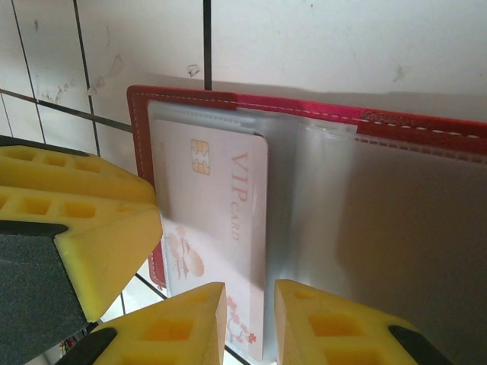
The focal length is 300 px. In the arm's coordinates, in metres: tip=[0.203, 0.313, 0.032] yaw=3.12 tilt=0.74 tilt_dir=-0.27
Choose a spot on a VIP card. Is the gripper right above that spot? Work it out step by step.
VIP card: at (217, 220)
Where the gripper would land: (263, 286)
Error right in the image ≈ -0.018 m
Error up in the image ≈ 0.019 m
Image right, in the arm's axes = (cos(yaw), sin(yaw)) = (cos(3.12), sin(3.12)) = (-1.000, 0.022)
Image up, in the arm's axes = (-sin(yaw), cos(yaw)) = (-0.022, -1.000)
Move = error right * image right + error up * image up = -0.018 * (-1.000, 0.022) + 0.019 * (-0.022, -1.000) = (0.018, -0.019) m
Target = tip + move = (0.203, 0.313) + (0.018, -0.019) = (0.221, 0.294) m
Length of the move = sqrt(0.018^2 + (-0.019)^2) = 0.026 m
Lined up (within 0.02 m)? 0.026 >= 0.02, so no
